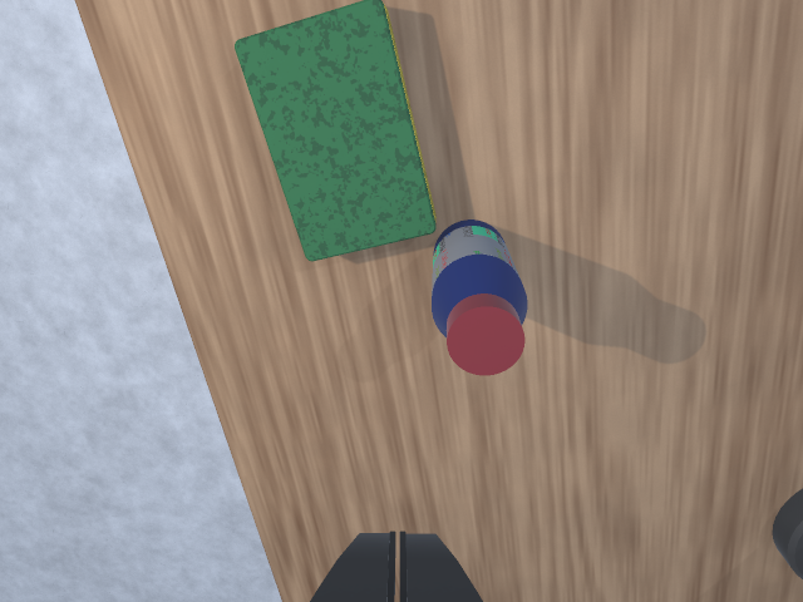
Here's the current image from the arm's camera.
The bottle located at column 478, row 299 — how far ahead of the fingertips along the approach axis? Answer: 11.0 centimetres
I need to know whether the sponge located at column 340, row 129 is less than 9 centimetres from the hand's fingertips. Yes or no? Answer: no
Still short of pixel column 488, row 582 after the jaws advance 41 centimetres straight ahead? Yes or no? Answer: no
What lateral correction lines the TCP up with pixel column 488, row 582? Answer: 6.9 centimetres to the right
